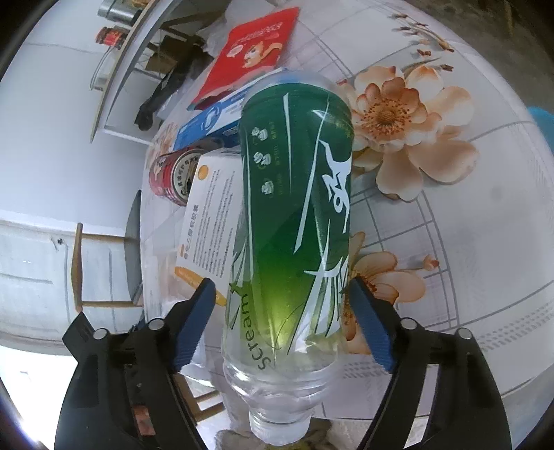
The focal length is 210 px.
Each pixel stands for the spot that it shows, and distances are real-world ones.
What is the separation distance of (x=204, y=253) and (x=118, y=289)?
1635 mm

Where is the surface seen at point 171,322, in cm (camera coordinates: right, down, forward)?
(-4.6, 3.9, 7.4)

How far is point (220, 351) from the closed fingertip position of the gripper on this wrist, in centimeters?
12.7

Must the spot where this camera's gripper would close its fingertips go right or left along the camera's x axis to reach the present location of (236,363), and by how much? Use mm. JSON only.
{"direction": "left", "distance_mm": 23}

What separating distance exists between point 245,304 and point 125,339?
5.8cm

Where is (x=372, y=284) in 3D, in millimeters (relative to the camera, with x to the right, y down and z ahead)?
(52, 32, 114)

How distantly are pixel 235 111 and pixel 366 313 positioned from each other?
0.181 metres

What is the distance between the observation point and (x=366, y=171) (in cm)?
12.3

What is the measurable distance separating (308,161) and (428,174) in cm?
7.2

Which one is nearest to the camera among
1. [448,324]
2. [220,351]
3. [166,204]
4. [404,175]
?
[448,324]

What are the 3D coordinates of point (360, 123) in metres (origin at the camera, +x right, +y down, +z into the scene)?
(0.053, -0.073, 0.128)

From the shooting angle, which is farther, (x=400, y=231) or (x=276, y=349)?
(x=400, y=231)

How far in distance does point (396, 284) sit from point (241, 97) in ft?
0.627

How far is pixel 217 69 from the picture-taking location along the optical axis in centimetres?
24.2

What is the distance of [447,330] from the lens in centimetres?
8.0

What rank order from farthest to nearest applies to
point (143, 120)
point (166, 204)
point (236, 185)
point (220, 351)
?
point (143, 120)
point (166, 204)
point (220, 351)
point (236, 185)

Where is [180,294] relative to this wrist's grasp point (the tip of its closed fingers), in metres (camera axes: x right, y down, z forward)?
(-0.139, 0.052, 0.125)

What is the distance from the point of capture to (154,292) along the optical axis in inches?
12.65

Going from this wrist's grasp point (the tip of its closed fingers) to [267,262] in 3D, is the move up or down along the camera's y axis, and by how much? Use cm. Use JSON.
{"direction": "up", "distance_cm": 2.3}

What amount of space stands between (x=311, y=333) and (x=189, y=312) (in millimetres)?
54

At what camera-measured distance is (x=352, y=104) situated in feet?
0.435

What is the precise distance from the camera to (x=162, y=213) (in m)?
0.327

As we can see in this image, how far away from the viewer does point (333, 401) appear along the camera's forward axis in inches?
4.37

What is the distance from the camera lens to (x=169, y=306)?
273 millimetres

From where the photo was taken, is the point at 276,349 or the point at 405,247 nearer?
the point at 276,349

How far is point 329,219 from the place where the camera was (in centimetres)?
8.9
